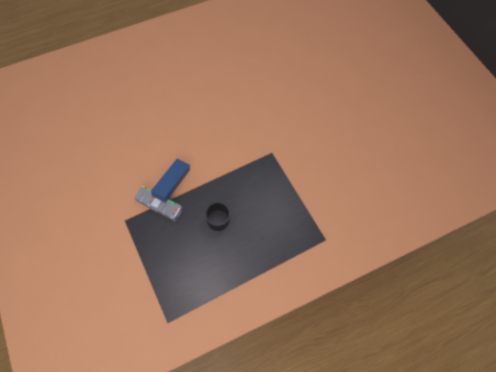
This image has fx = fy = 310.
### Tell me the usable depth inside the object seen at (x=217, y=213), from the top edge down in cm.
Approx. 5.7 cm

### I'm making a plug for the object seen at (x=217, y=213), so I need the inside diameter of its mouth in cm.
Approx. 5.6 cm

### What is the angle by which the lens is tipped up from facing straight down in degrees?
Approx. 23 deg

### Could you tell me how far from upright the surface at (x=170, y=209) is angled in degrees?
Approx. 89 deg

